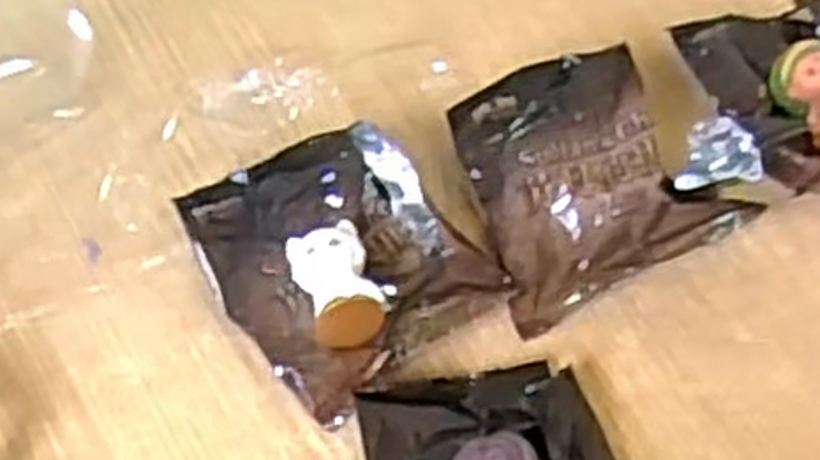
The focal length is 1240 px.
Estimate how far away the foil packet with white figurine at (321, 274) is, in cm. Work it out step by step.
Edge pixels: (177, 197), (349, 414)
Real size: about 8.7 cm
Size in the image = sqrt((349 - 177)^2 + (414 - 197)^2) = 277 px
Distance = focal length * real size / size in the image = 1240 * 8.7 / 277 = 38.9 cm
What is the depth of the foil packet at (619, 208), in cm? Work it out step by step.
Edge pixels: (518, 335), (758, 204)
Real size: about 9.0 cm
Size in the image = sqrt((758 - 518)^2 + (335 - 204)^2) = 273 px
Distance = focal length * real size / size in the image = 1240 * 9.0 / 273 = 40.9 cm
